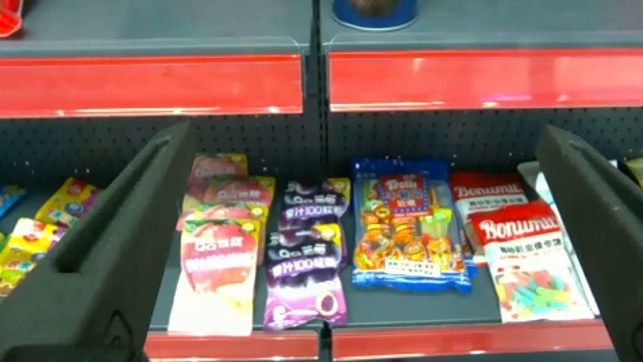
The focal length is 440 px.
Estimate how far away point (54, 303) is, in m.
0.070
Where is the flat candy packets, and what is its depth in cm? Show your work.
Position in the image: (405, 226)
Edge pixels: (355, 225), (457, 225)
Size in pixels = 457 - 355 = 102 px
Real size ≈ 15.4 cm
Distance from the camera = focal length · real size / size in pixels = 440 · 15.4 / 102 = 66.4 cm
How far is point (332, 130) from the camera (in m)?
0.722
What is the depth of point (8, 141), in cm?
71.0
